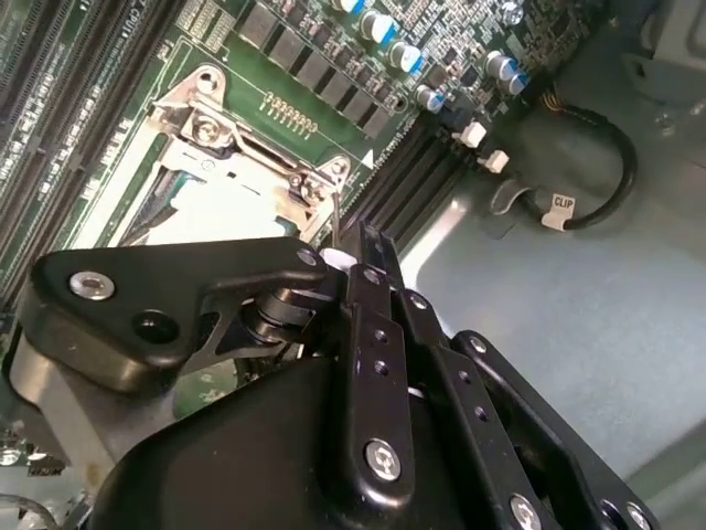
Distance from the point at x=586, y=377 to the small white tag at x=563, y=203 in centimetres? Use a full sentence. As the crow flies, the small white tag at x=563, y=203 to the point at x=586, y=377 is 6 centimeters.
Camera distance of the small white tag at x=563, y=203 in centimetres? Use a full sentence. The distance from the camera to the small white tag at x=563, y=203 comes out to 17 centimeters.
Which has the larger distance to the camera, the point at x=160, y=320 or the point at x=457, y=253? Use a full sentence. Given the point at x=160, y=320 and the point at x=457, y=253, the farther one from the lens is the point at x=457, y=253.
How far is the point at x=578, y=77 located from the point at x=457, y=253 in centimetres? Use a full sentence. As the crow flies, the point at x=578, y=77 to the point at x=457, y=253 is 9 centimeters.
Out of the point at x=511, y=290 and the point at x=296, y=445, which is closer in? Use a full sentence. In the depth comparison of the point at x=511, y=290 and the point at x=296, y=445, the closer one is the point at x=296, y=445.
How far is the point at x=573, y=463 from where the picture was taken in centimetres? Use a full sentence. The point at x=573, y=463 is at a depth of 9 centimeters.
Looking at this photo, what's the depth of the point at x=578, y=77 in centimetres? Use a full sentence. The point at x=578, y=77 appears at a camera distance of 18 centimeters.
